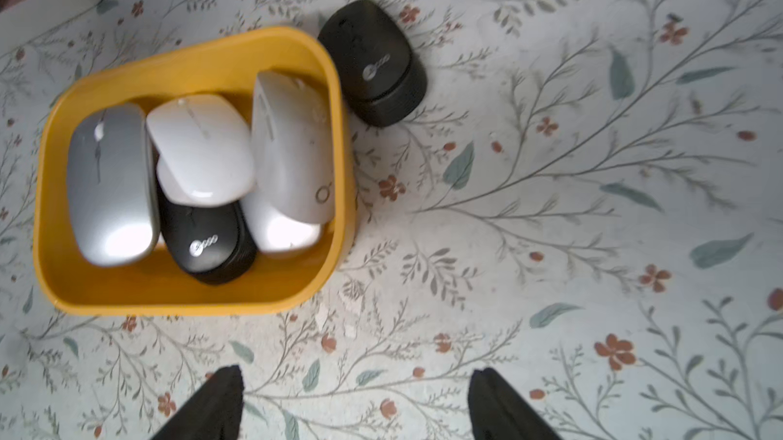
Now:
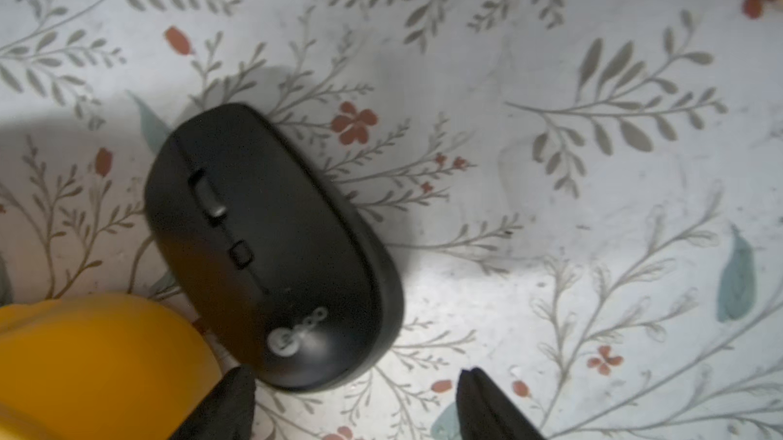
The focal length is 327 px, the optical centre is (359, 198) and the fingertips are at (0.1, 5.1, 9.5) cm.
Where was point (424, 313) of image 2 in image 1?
[440, 102]
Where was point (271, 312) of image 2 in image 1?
[366, 59]
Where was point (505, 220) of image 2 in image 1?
[482, 51]
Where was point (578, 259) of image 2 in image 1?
[523, 68]
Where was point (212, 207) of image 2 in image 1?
[348, 30]
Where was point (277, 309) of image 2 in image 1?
[369, 58]
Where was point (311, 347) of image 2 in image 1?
[379, 76]
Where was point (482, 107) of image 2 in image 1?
[468, 1]
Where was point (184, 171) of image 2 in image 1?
[338, 21]
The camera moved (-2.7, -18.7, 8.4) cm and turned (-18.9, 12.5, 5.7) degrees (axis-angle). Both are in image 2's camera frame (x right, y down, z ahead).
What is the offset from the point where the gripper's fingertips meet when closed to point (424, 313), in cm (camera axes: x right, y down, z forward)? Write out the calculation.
Match in image 1: (440, 102)
Lens distortion: small
Without the rotation = (440, 102) rotated by (18.9, -12.5, -5.7) degrees = (357, -34)
Shift in y = -34 - 313 = -347 px
Pixels from centre = -34 - 198 = -232 px
Depth = (focal length × move down - pixels from centre × move ahead) / shift = (327 × (-18.7) - (-232) × 8.4) / (-347) = (-6114.9 - (-1948.8)) / (-347) = -4166.1 / (-347) = 12.0 cm
Right of the camera ≈ 2.4 cm
Down from the camera ≈ 4.0 cm
From the fingertips = (right, down, depth) - fingertips = (2.4, 4.0, 12.0) - (0.1, 5.1, 9.5) = (2.3, -1.1, 2.5) cm
Between the fingers? no
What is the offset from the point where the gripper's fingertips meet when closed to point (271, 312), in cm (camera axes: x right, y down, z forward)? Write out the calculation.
Match in image 1: (366, 59)
Lens distortion: small, but non-square pixels can throw off triangulation
Depth ≈ 10.6 cm
Right of the camera ≈ -2.9 cm
Down from the camera ≈ 3.4 cm
From the fingertips = (right, down, depth) - fingertips = (-2.9, 3.4, 10.6) - (0.1, 5.1, 9.5) = (-3.0, -1.7, 1.1) cm
Between the fingers? no
